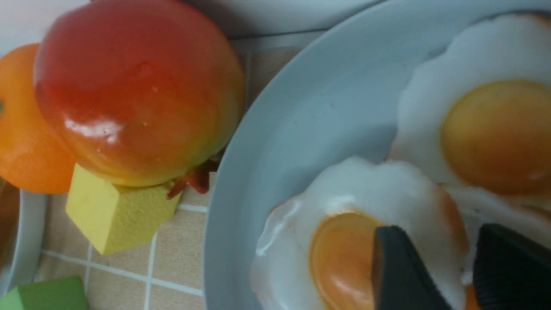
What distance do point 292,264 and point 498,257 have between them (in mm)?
71

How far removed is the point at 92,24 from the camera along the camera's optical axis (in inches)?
5.35

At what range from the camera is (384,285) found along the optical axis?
0.288 ft

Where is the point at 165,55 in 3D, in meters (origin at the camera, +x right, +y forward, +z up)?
(-0.041, 0.135, 0.037)

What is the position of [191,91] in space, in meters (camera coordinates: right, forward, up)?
(-0.033, 0.140, 0.025)

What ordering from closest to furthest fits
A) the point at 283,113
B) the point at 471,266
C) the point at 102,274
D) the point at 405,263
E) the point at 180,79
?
1. the point at 405,263
2. the point at 471,266
3. the point at 180,79
4. the point at 283,113
5. the point at 102,274

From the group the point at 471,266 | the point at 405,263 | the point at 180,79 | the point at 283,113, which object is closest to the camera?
the point at 405,263

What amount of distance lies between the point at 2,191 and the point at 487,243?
26.9cm

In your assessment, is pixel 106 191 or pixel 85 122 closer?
pixel 85 122

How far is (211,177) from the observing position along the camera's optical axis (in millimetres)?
175

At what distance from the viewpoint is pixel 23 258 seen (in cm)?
23.9

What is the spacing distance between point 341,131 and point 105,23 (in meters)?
0.094

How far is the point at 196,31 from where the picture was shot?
0.475ft

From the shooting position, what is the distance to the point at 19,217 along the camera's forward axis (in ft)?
0.788

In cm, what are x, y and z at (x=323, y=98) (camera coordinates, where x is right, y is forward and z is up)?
(1.6, 15.6, 2.5)

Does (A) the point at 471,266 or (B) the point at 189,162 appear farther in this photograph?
(B) the point at 189,162

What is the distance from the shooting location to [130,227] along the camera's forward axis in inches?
7.21

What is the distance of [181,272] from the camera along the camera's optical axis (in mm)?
201

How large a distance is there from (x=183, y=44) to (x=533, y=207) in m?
0.126

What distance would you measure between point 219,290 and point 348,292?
6.7 centimetres

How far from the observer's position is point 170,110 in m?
0.136

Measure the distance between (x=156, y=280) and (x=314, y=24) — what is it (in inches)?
5.99

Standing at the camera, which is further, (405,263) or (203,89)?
(203,89)
